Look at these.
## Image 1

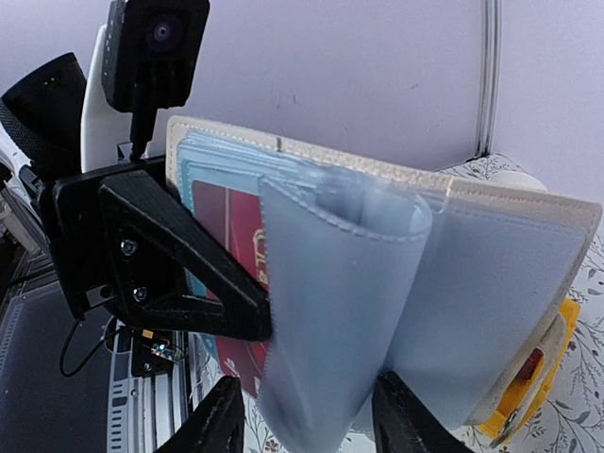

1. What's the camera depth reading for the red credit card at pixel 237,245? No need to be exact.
9 centimetres
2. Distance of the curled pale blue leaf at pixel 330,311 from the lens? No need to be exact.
7 centimetres
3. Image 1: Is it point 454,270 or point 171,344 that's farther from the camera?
point 171,344
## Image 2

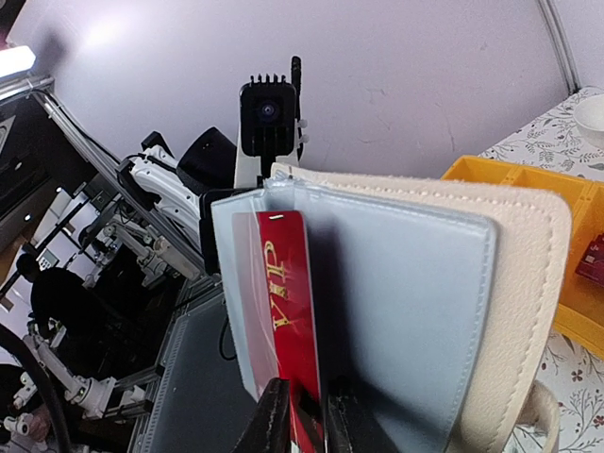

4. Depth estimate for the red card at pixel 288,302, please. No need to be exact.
9 centimetres
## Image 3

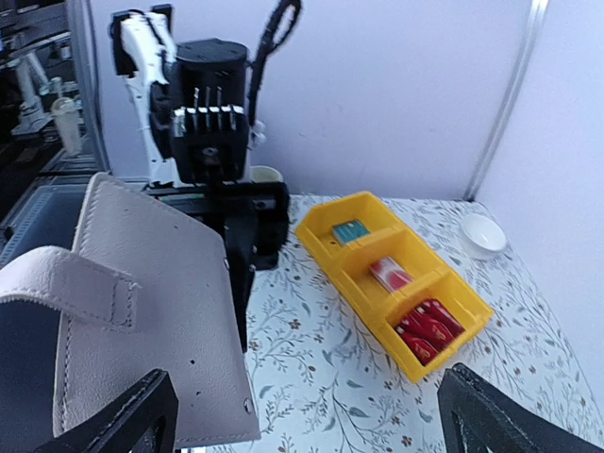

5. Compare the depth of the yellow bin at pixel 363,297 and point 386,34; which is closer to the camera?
the yellow bin at pixel 363,297
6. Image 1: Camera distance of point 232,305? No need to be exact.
9 centimetres
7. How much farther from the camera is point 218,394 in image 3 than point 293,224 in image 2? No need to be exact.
3 centimetres
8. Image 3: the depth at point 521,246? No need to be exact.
67 centimetres
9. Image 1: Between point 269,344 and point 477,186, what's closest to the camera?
point 477,186
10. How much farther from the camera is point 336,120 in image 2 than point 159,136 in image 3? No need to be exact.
35 centimetres
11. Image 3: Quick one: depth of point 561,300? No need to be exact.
53 centimetres
